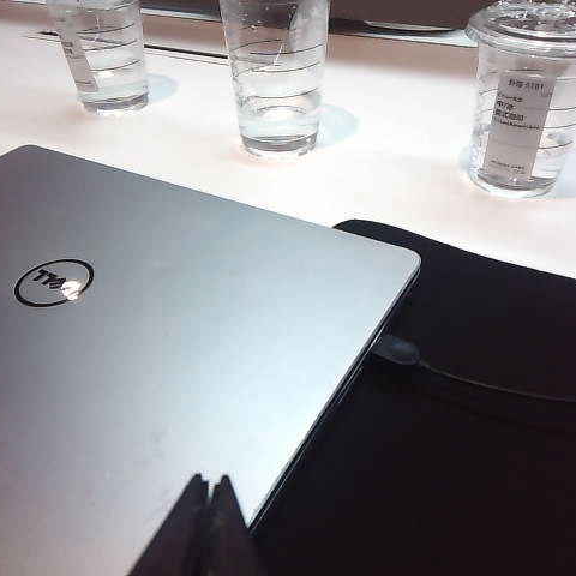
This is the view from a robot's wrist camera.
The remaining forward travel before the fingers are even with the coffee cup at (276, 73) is 36.1cm.
